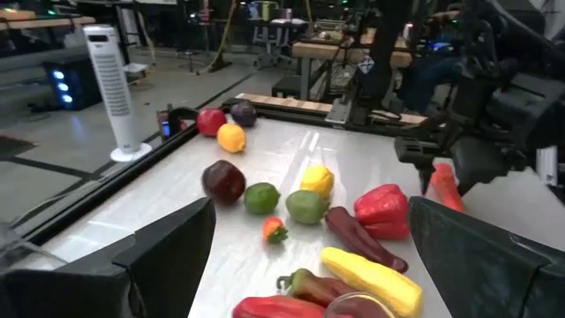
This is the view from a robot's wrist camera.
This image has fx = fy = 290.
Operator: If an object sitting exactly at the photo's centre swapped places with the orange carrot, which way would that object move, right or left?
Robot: Right
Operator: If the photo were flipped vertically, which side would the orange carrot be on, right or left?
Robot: Right
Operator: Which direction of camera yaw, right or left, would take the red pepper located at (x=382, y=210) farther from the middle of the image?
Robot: Left
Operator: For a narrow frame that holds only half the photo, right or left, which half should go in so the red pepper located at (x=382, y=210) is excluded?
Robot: Left
